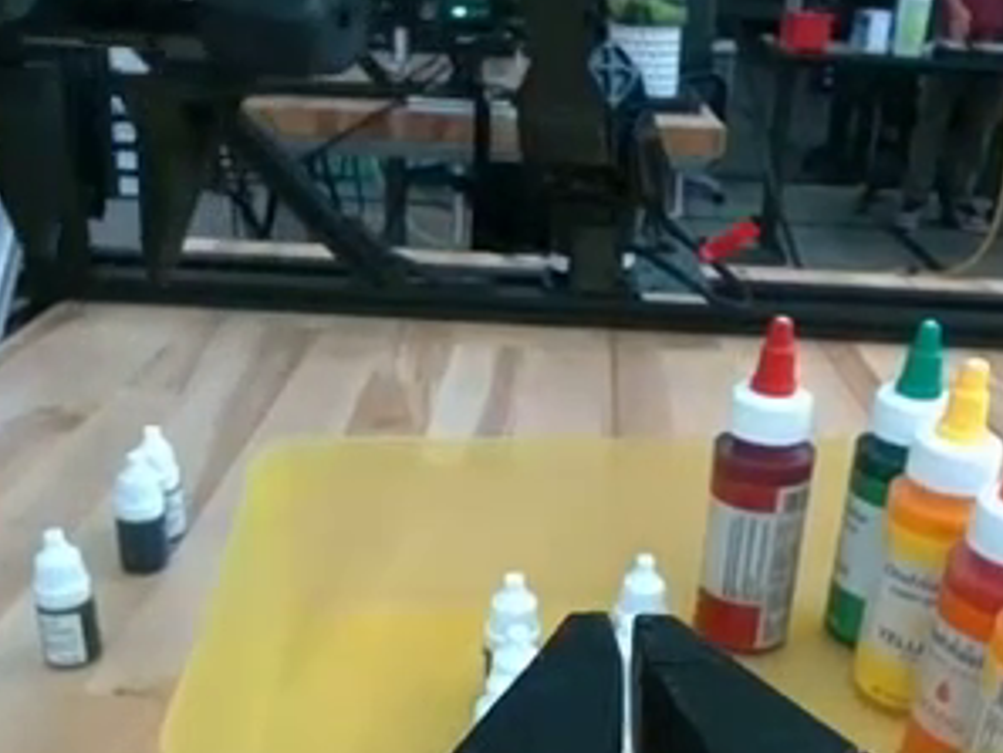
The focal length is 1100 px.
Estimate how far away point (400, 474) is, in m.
0.396
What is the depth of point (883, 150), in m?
4.625
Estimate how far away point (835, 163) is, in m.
4.711
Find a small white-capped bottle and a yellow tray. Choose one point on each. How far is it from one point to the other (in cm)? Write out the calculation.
Small white-capped bottle: at (65, 616), depth ~ 36.9 cm
Yellow tray: at (322, 707), depth ~ 36.3 cm
Gap across the image ~ 9.2 cm
Depth gap = 36.9 - 36.3 = 0.6 cm
Total distance = sqrt(gap across the image**2 + depth gap**2) = sqrt(9.2**2 + 0.6**2) = 9.2 cm
